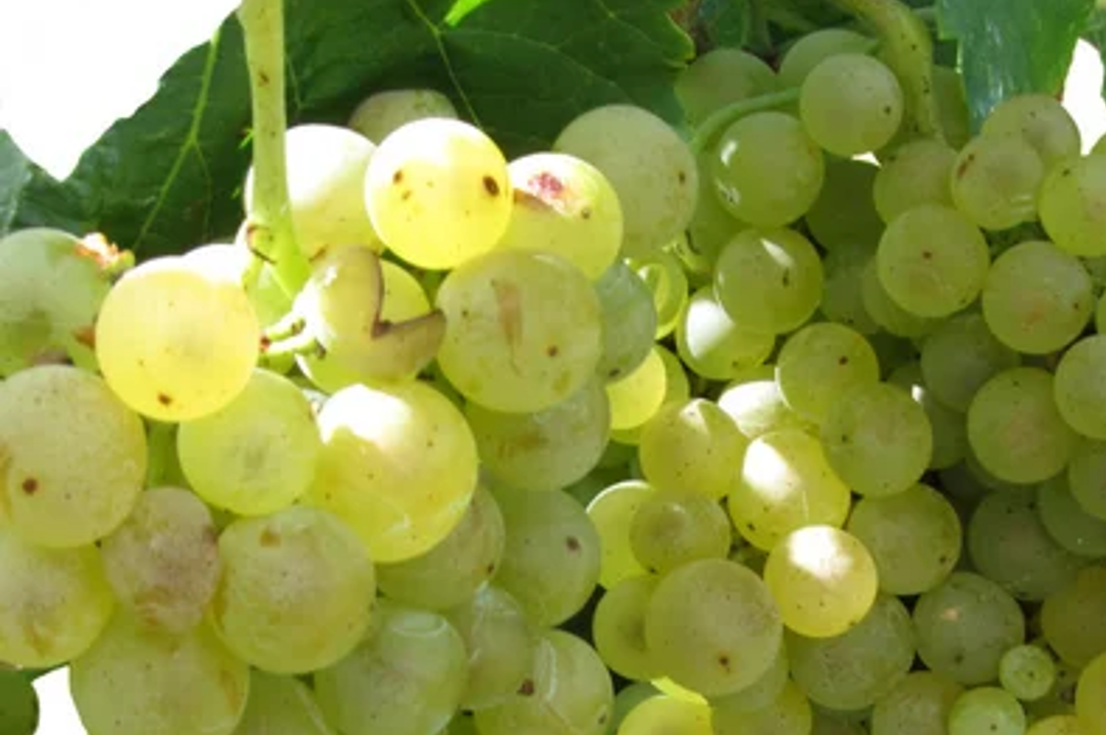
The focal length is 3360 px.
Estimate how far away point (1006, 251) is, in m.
0.396
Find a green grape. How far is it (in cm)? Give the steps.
Position in the image: (158, 691)
Endpoints: (71, 685), (245, 699)
Span in pixels = √((245 − 71)² + (699 − 685)²) = 175 px
Physical span ≈ 1.7 cm
Depth = focal length × physical span ÷ span in pixels = 3360 × 1.7 ÷ 175 = 32.6 cm
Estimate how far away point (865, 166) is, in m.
0.411
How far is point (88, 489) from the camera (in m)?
0.320
